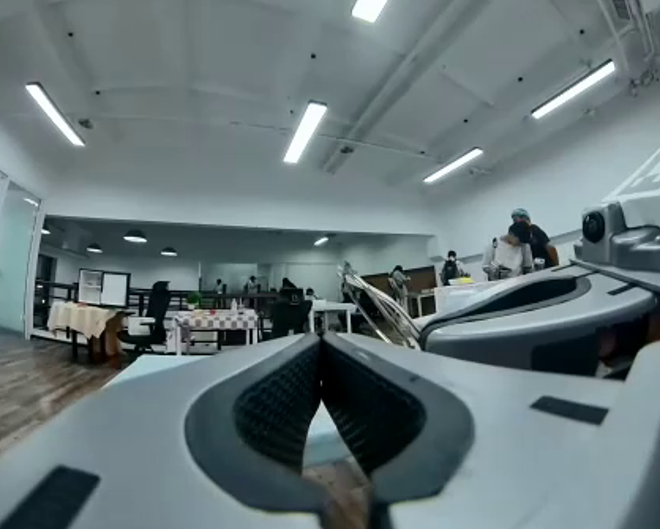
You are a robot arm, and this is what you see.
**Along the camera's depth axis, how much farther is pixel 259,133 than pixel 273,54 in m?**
Roughly 1.4 m

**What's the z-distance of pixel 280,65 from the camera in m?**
Roughly 2.2 m

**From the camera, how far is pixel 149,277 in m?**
Roughly 4.9 m

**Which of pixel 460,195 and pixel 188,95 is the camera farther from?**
Pixel 460,195

